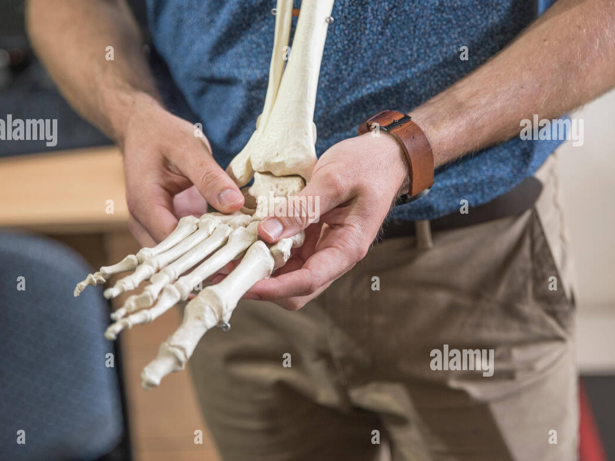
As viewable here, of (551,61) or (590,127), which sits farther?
(590,127)

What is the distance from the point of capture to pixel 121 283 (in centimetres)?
33

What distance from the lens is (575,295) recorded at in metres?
0.56

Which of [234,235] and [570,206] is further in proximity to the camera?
[570,206]

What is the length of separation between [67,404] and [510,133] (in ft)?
1.38

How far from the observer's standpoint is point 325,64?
0.45m

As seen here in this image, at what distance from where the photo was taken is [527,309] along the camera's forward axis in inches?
21.3

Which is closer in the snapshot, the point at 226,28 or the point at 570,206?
the point at 226,28

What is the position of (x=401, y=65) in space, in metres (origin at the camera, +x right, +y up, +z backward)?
(0.07, 0.12, -0.45)

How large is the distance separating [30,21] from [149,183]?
284mm

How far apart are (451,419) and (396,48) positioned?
0.33 meters

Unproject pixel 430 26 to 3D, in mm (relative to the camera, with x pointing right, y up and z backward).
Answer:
(89, 148, -442)

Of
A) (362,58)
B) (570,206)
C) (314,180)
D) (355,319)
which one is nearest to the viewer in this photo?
(314,180)

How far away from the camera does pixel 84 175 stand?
0.79 m

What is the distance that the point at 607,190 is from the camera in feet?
2.05

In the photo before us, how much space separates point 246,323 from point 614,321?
462 mm

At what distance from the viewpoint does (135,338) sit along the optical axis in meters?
0.88

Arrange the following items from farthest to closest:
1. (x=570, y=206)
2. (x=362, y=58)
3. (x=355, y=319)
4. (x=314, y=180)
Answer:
1. (x=570, y=206)
2. (x=355, y=319)
3. (x=362, y=58)
4. (x=314, y=180)

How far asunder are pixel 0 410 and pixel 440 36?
0.47m

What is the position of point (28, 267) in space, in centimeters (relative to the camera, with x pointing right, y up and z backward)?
(-20, -3, -42)

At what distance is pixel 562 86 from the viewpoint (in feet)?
1.45

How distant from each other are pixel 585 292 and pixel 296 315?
16.1 inches

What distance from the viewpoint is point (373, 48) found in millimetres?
444
